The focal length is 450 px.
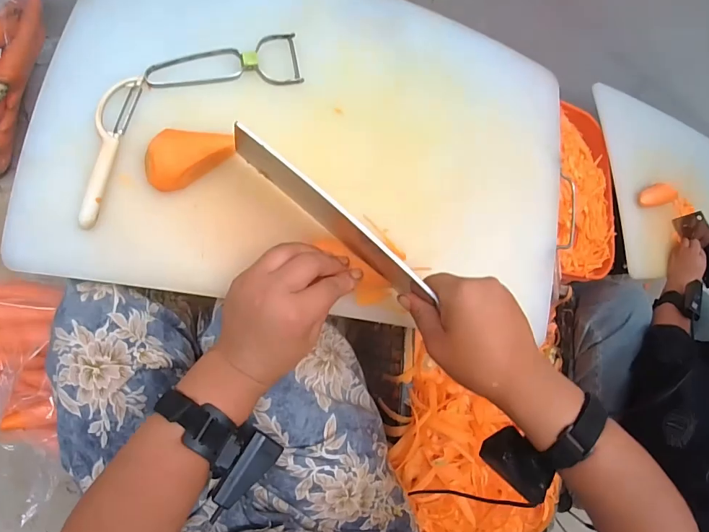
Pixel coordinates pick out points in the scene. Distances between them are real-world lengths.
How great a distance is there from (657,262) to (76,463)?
0.905m

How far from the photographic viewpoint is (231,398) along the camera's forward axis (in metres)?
0.302

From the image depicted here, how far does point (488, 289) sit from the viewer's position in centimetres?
30.8

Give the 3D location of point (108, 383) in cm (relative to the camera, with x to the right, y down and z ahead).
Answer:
(-20.1, 9.0, 31.4)

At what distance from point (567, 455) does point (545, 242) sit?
0.266m

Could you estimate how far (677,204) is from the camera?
0.730 m

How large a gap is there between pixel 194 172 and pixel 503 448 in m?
0.325

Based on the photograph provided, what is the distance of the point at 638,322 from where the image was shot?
0.602m

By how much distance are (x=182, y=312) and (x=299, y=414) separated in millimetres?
208

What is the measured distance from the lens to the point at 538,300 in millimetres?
462

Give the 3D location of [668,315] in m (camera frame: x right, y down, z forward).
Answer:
(0.522, 0.053, 0.599)

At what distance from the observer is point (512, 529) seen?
0.611 meters

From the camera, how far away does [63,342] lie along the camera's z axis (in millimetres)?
310

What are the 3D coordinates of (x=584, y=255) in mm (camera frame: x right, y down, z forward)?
(366, -31, 642)

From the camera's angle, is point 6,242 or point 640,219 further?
point 640,219

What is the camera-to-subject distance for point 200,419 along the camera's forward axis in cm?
28.3

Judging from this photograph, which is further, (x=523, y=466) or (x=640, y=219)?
(x=640, y=219)

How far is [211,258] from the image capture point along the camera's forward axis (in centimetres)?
35.1

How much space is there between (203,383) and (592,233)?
1.954 feet

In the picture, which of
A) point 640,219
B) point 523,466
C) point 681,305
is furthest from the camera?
point 640,219

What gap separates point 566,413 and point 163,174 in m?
0.350

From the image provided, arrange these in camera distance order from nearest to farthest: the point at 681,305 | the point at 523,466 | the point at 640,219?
1. the point at 523,466
2. the point at 681,305
3. the point at 640,219
